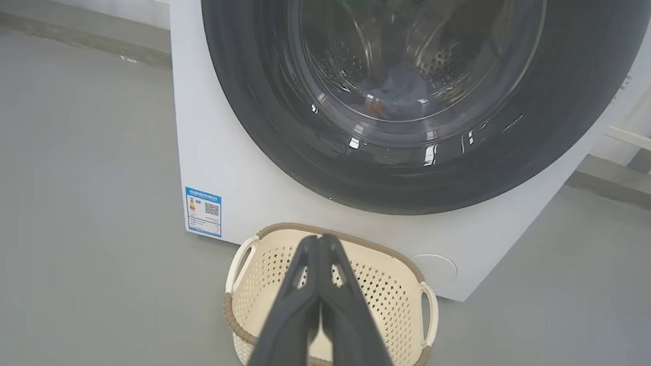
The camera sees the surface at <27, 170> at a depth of 26 inches.
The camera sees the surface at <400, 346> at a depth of 19 inches.
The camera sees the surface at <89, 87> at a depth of 36 inches.
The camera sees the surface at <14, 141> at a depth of 28 inches.
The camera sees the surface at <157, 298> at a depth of 21 inches.
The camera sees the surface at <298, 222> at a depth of 22 inches.
